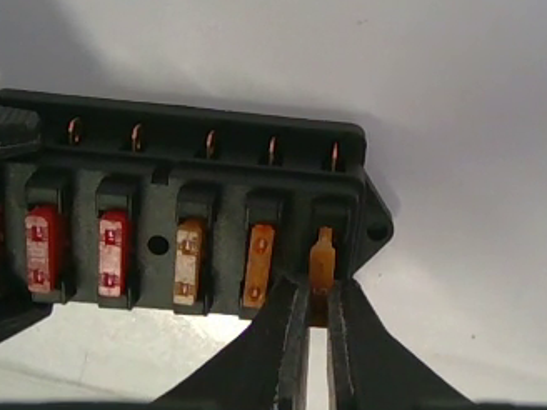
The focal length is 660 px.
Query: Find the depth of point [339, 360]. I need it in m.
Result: roughly 0.093 m
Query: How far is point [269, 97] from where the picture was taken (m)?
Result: roughly 0.165 m
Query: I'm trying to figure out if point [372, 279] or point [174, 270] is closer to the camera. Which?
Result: point [174, 270]
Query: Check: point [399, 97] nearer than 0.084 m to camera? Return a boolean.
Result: false
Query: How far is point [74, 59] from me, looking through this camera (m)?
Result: roughly 0.164 m
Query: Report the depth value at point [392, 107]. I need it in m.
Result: roughly 0.164 m
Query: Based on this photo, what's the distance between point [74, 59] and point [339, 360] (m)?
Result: roughly 0.108 m
